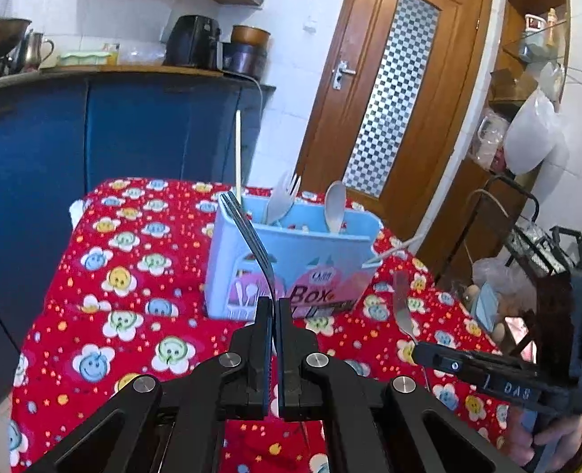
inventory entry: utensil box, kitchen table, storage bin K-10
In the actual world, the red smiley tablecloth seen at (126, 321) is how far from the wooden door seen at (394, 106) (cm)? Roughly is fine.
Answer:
160 centimetres
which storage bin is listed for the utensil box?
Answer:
bin K-10
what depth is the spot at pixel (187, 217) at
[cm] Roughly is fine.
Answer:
40 centimetres
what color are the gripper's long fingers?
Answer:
black
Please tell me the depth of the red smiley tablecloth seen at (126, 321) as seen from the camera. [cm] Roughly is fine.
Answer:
22 centimetres
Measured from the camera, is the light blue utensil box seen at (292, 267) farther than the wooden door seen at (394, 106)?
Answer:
no
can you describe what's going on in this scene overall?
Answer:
it's a kitchen-like room with a table covered in a red cloth printed with smiley flowers. a light blue and pink box with utensils sticking out sits on the table, and the gripper reaches toward it from the front. behind it are a counter, white tiled walls and a wooden door with a patterned panel.
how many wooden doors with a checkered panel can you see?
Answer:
there's just one.
